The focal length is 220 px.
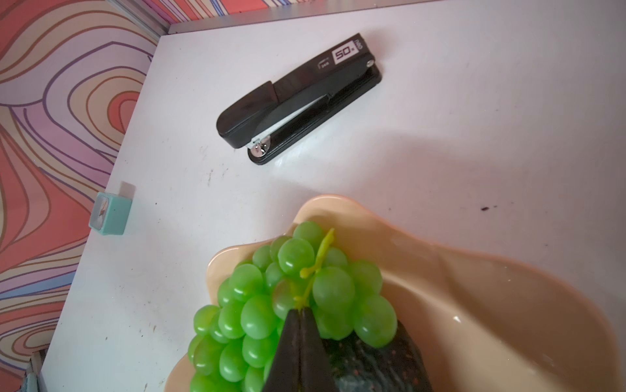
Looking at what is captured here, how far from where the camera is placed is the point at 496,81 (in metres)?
0.15

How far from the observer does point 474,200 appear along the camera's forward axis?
0.15 metres

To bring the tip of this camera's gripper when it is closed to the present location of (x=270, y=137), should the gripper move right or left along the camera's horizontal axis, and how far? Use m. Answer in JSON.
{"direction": "left", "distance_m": 0.032}

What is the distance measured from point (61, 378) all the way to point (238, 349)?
21.26 inches

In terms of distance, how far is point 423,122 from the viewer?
0.564 feet

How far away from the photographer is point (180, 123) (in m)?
0.35

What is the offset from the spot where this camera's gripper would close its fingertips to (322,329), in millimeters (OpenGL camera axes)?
(11, -10, -11)

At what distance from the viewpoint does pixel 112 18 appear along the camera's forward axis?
43.6cm

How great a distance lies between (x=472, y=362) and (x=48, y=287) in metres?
0.75

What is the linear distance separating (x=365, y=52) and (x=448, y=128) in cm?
8.3

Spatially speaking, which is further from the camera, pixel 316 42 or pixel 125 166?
pixel 125 166

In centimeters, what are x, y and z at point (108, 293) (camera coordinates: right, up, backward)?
(-32.1, -15.4, -36.7)

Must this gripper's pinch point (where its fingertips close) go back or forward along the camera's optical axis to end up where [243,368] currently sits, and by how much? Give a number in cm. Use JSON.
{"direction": "forward", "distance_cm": 2.6}

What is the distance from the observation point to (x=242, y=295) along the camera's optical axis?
0.389ft

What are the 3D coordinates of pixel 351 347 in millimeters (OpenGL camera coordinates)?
(26, -73, -113)

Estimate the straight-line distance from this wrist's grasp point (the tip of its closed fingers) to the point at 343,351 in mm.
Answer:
39

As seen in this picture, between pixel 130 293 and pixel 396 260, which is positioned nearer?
pixel 396 260

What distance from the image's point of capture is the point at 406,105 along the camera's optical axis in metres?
0.18

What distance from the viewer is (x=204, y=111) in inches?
12.85

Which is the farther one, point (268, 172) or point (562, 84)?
point (268, 172)

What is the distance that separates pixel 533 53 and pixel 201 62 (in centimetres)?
39.6

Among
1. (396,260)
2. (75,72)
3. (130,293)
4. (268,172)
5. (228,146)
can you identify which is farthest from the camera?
(75,72)

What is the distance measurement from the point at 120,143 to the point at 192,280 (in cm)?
42.1

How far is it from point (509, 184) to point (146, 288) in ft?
1.37

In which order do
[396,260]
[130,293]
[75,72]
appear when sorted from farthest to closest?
1. [75,72]
2. [130,293]
3. [396,260]

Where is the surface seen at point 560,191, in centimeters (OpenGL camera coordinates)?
(15.1, 0.2, -12.8)

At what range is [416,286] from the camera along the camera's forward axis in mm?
122
